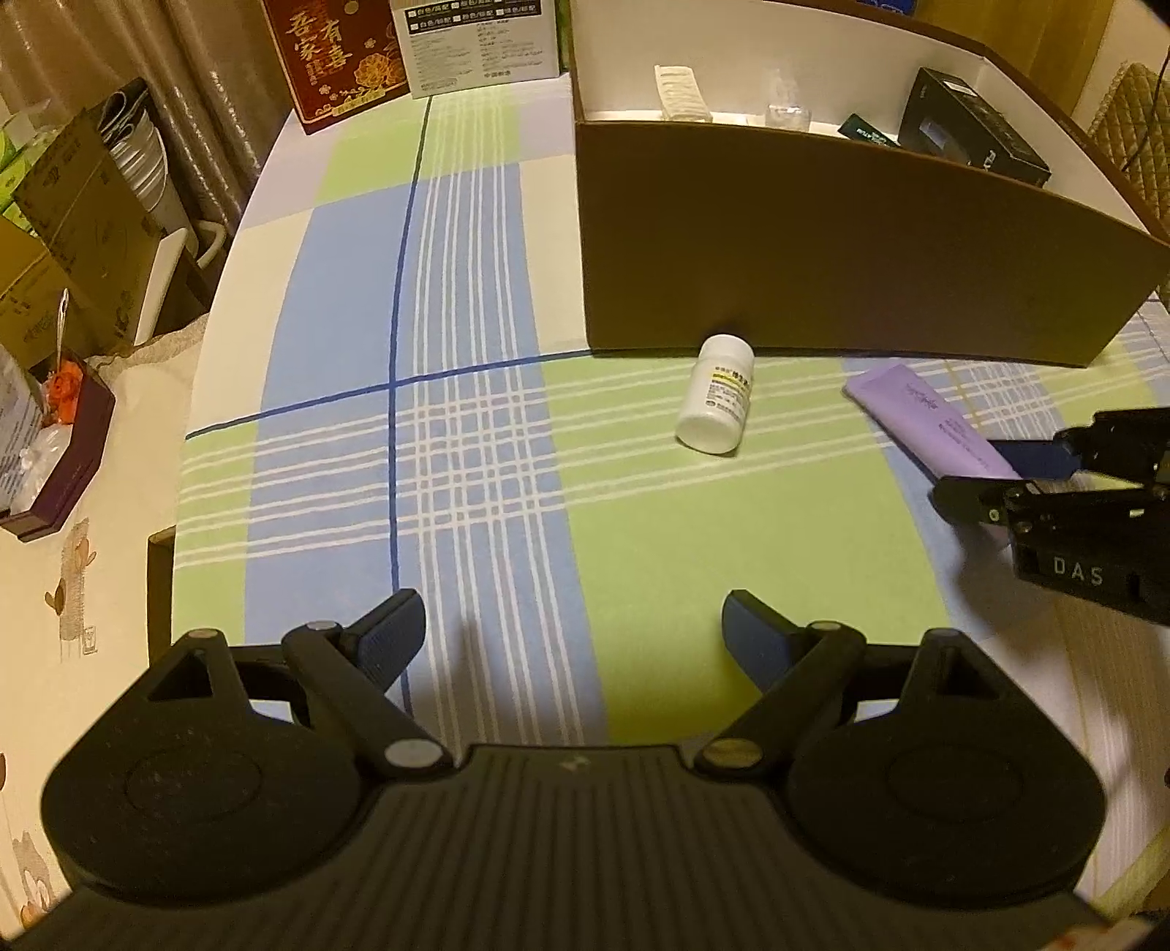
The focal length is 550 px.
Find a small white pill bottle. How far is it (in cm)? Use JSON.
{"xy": [713, 414], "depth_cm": 20.6}
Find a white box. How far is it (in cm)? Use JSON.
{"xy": [457, 44], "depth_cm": 34.6}
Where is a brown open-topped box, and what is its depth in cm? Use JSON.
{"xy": [769, 235], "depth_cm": 18.2}
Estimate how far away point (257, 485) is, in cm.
22.9
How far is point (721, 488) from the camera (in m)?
0.218
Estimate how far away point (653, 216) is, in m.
0.177
